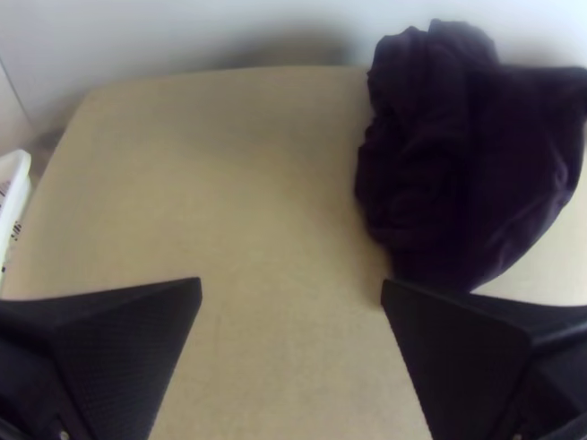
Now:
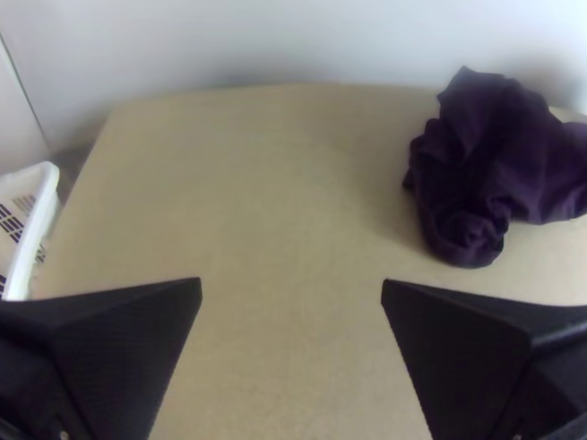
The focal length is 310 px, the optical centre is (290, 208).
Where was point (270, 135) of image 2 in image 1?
[226, 122]
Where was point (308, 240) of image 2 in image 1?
[248, 231]
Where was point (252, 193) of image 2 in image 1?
[200, 181]
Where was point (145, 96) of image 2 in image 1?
[120, 79]
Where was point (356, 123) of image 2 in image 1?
[315, 110]
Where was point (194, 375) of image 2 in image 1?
hidden
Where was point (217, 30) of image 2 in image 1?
[187, 14]
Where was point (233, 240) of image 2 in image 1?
[177, 228]
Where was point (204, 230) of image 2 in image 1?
[152, 218]
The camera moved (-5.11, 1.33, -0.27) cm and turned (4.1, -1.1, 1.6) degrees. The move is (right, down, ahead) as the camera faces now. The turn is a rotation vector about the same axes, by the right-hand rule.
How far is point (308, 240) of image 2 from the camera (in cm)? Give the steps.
Same point in image 1: (248, 231)
Lens distortion: small
Corrected for the turn = (248, 231) rotated by (-4.1, 1.1, -1.6) degrees = (255, 254)
Parallax in x = 255 - 308 = -53 px
Pixels from centre = 255 - 290 = -35 px
Depth = (focal length * move right - pixels from centre * move ahead) / parallax = (310 * (-5.11) - (-35) * (-0.27)) / (-53) = (-1584.1 - 9.45) / (-53) = -1593.55 / (-53) = 30.1 cm
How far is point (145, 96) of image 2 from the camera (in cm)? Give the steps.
Same point in image 1: (120, 79)
Lens distortion: too large to triangulate
Depth ~ 56.9 cm
